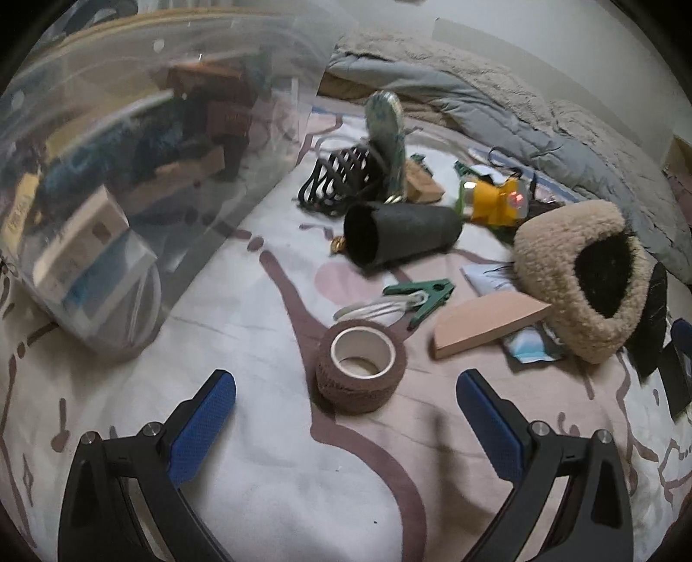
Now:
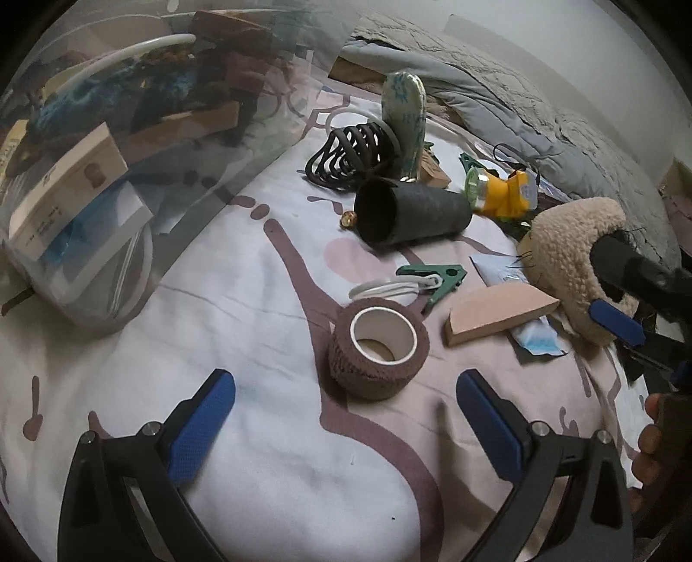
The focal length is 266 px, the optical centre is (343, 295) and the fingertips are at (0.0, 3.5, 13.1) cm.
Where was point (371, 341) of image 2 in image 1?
[356, 358]
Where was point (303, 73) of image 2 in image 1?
[291, 99]
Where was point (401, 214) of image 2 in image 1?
[382, 237]
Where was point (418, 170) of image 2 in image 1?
[404, 188]
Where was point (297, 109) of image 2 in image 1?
[290, 135]
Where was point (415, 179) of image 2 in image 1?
[402, 197]
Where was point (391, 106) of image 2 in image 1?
[374, 127]
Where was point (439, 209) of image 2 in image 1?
[423, 227]
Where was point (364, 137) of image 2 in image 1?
[350, 161]
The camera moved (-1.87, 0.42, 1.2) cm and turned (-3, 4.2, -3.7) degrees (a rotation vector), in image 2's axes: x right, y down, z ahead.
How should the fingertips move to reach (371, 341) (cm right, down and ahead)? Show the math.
Same point in image 1: (356, 358)
Lens distortion: small
Corrected for the turn = (356, 358) rotated by (3, -4.2, 3.7) degrees = (333, 344)
Parallax in x = 333 − 371 = -38 px
Pixels from centre = 333 − 343 = -10 px
Depth = (focal length × move right − pixels from centre × move ahead) / parallax = (266 × (-1.87) − (-10) × 1.2) / (-38) = (-497.42 − (-12)) / (-38) = -485.42 / (-38) = 12.8 cm
Right of the camera = (x − centre x) × depth / focal length = (371 − 343) × 12.8 / 266 = 1.3 cm
Down from the camera = (y − centre y) × depth / focal length = (341 − 295) × 12.8 / 266 = 2.2 cm
Offset = (right, down, depth) − fingertips = (1.3, 2.2, 12.8) − (0.0, 3.5, 13.1) = (1.3, -1.3, -0.3) cm
Is that point where the fingertips would close? maybe
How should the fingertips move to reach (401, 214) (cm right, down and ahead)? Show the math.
Same point in image 1: (382, 237)
Lens distortion: small
Corrected for the turn = (382, 237) rotated by (3, -4.2, 3.7) degrees = (367, 225)
Parallax in x = 367 − 401 = -34 px
Pixels from centre = 367 − 343 = 24 px
Depth = (focal length × move right − pixels from centre × move ahead) / parallax = (266 × (-1.87) − 24 × 1.2) / (-34) = (-497.42 − 28.8) / (-34) = -526.22 / (-34) = 15.5 cm
Right of the camera ≈ 3.5 cm
Down from the camera ≈ -5.0 cm
Offset = (right, down, depth) − fingertips = (3.5, -5.0, 15.5) − (0.0, 3.5, 13.1) = (3.5, -8.5, 2.4) cm
Is that point where the fingertips would close? no
